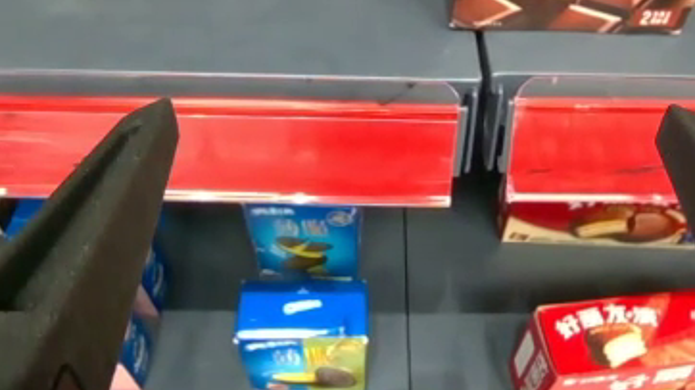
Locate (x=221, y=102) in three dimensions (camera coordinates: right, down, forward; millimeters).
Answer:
(-45, -33, 225)

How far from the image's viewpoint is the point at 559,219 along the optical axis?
24.30 inches

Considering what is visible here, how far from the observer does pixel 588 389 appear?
0.49m

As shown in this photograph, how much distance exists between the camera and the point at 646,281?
623mm

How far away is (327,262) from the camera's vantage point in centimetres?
59.7

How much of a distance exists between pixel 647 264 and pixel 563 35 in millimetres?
478

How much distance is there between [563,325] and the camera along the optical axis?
0.49 metres

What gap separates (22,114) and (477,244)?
0.50m

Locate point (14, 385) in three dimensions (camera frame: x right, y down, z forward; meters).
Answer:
(-0.034, 0.020, 0.068)

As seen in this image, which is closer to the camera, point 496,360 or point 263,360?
point 263,360

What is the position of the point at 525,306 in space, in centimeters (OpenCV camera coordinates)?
(17.5, 10.8, 61.7)

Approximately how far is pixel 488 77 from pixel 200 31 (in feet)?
0.37

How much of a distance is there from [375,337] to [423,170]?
0.40 meters

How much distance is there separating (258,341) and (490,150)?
30.6 cm

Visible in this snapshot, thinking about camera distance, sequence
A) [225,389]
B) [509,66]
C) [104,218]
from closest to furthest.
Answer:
[104,218], [509,66], [225,389]

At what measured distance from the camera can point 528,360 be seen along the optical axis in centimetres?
52.5

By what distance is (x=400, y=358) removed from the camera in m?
0.60

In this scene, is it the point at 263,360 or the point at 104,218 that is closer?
the point at 104,218

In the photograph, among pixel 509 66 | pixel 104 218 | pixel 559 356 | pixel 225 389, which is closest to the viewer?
pixel 104 218

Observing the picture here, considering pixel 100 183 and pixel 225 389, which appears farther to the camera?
pixel 225 389

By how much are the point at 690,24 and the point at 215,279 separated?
502 mm

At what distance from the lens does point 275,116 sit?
223mm

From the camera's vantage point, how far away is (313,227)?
0.56 m
